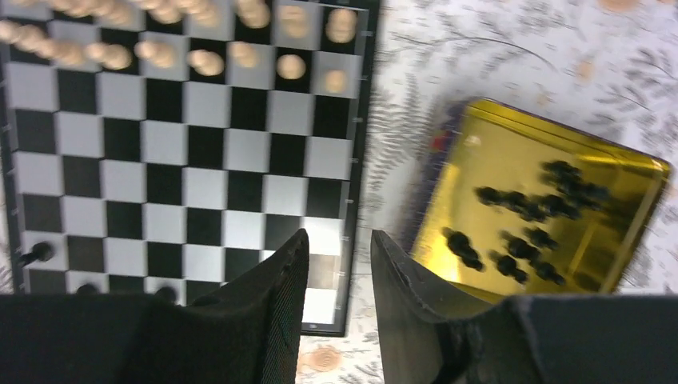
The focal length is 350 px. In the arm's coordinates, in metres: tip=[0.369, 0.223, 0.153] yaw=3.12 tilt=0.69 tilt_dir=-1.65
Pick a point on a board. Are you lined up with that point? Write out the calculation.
Board: at (173, 164)
Where the gripper would land if it went straight down: (334, 188)
Error right in the picture: about -0.125 m
Error up in the picture: about 0.021 m
Picture right, in the arm's axes = (cos(yaw), sin(yaw)) = (cos(3.12), sin(3.12)) = (-1.000, 0.022)
Picture up, in the arm's axes = (-sin(yaw), cos(yaw)) = (-0.022, -1.000)
Move = error right * picture right + error up * picture up = -0.125 * (-1.000, 0.022) + 0.021 * (-0.022, -1.000) = (0.125, -0.024) m
New position = tip + move = (0.369, 0.223) + (0.125, -0.024) = (0.494, 0.199) m
Length of the move = sqrt(0.125^2 + (-0.024)^2) = 0.127 m
Lined up (within 0.02 m)? 0.127 >= 0.02, so no
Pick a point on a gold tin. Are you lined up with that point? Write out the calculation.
Gold tin: at (509, 142)
Where the gripper would land if it went straight down: (334, 188)
Error right in the picture: about 0.148 m
Error up in the picture: about 0.036 m
Picture right, in the arm's axes = (cos(yaw), sin(yaw)) = (cos(3.12), sin(3.12)) = (-1.000, 0.022)
Picture up, in the arm's axes = (-sin(yaw), cos(yaw)) = (-0.022, -1.000)
Move = error right * picture right + error up * picture up = 0.148 * (-1.000, 0.022) + 0.036 * (-0.022, -1.000) = (-0.149, -0.033) m
New position = tip + move = (0.369, 0.223) + (-0.149, -0.033) = (0.220, 0.190) m
Length of the move = sqrt((-0.149)^2 + (-0.033)^2) = 0.153 m
Lined up (within 0.02 m)? 0.153 >= 0.02, so no
